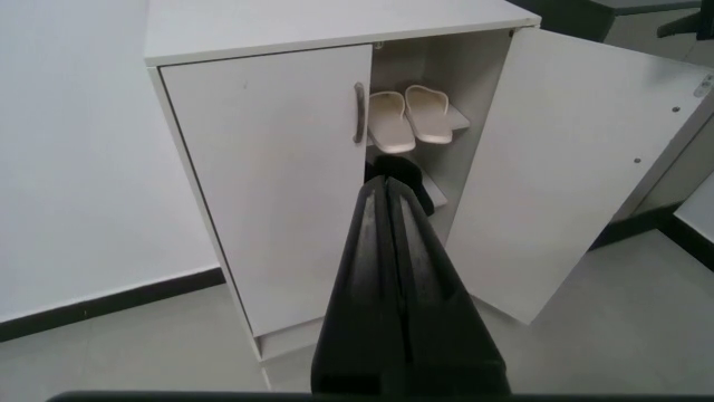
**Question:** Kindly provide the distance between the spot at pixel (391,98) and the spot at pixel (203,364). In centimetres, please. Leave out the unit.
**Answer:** 80.2

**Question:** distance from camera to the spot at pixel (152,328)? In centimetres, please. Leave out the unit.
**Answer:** 98.8

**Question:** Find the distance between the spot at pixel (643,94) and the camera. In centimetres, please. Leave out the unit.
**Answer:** 48.7

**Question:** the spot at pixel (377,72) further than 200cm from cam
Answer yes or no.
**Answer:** no

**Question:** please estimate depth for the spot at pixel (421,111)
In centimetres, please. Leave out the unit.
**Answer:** 70.5

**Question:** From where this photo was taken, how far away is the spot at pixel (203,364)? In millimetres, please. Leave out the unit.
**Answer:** 937

